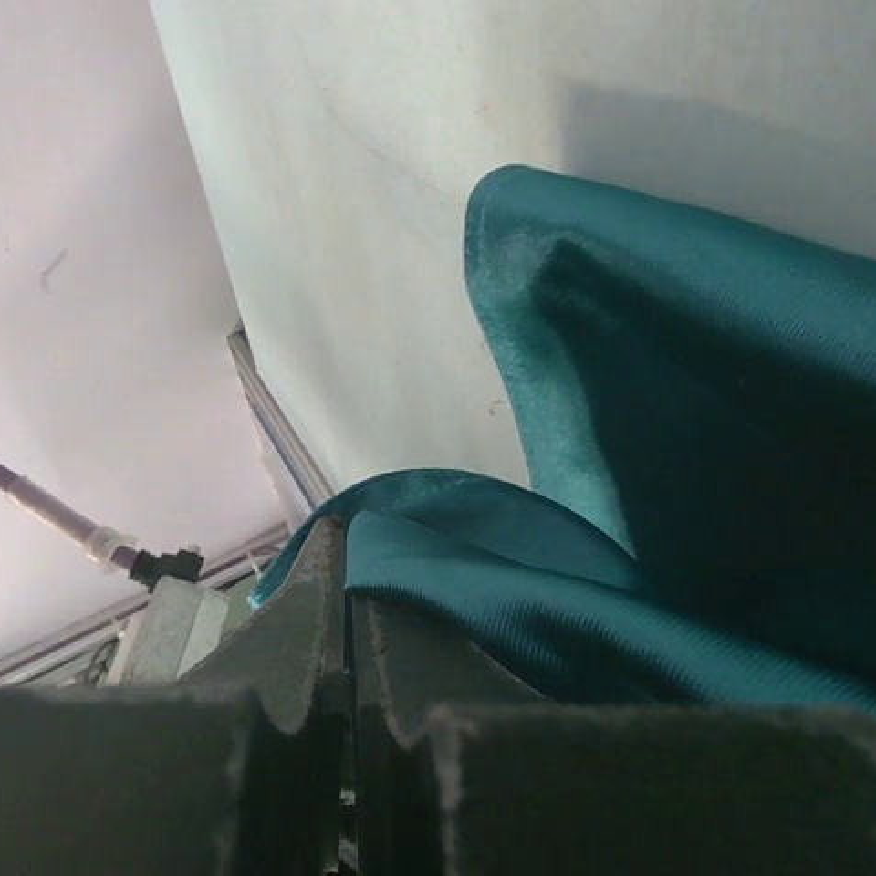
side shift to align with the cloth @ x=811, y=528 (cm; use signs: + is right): +7
